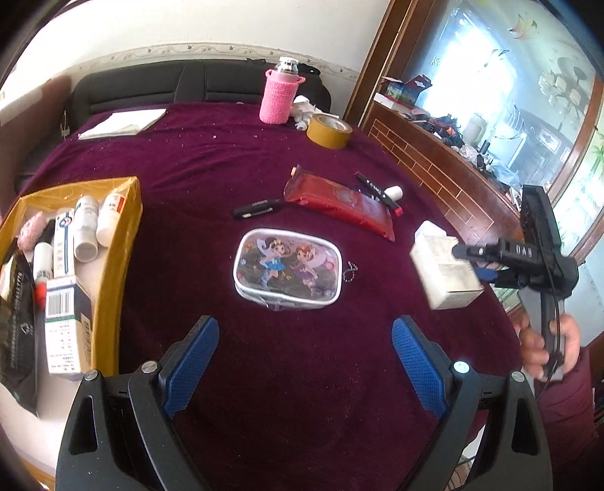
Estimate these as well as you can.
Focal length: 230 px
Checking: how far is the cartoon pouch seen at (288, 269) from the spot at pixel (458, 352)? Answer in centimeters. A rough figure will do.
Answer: around 23 cm
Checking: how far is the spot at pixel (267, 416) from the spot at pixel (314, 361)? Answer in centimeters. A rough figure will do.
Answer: around 6 cm
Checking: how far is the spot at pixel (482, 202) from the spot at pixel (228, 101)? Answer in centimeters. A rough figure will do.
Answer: around 146 cm
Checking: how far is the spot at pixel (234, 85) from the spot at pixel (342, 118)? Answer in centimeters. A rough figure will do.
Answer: around 86 cm
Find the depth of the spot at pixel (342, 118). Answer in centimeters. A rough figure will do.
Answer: around 154 cm
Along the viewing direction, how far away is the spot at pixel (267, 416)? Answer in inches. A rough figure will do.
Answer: around 6 in
